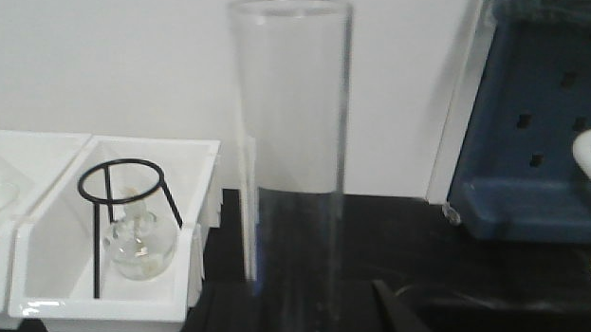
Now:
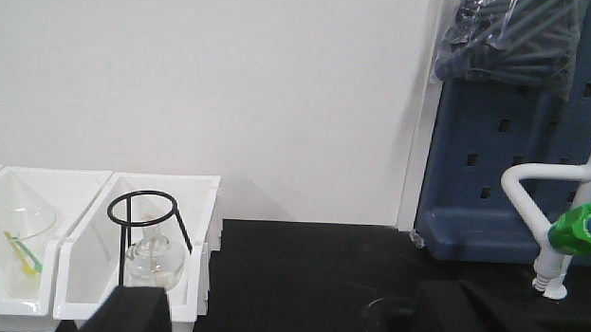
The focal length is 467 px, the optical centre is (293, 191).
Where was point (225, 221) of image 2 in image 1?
[225, 191]
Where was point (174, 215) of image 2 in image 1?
[160, 189]
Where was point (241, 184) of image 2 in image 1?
[245, 148]
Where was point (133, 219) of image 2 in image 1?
[111, 194]
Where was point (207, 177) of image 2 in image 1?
[203, 142]
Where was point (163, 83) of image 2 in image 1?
[149, 25]
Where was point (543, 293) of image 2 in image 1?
out of view
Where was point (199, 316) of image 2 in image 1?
[190, 309]
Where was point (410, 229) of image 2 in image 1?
[442, 201]
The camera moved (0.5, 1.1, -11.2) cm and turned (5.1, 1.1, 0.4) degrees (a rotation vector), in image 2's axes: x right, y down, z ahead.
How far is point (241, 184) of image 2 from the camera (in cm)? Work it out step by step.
Match in image 1: (245, 148)
Lens distortion: small
Corrected for the turn = (245, 148) rotated by (-5.1, -1.1, -0.4) degrees = (236, 190)
Shift in y = 190 − 184 = 6 px, too small to triangulate
Depth ≈ 76.5 cm
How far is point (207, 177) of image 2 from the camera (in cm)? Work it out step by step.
Match in image 1: (203, 142)
Lens distortion: small
Corrected for the turn = (203, 142) rotated by (-5.1, -1.1, -0.4) degrees = (194, 184)
Shift in x = 194 − 207 = -13 px
Pixels from centre = 194 − 293 = -99 px
Depth = (focal length × move right − pixels from centre × move ahead) ÷ shift = (467 × 0.5 − (-99) × (-11.2)) ÷ (-13) = (233.5 − 1108.8) ÷ (-13) = -875.3 ÷ (-13) = 67.3 cm
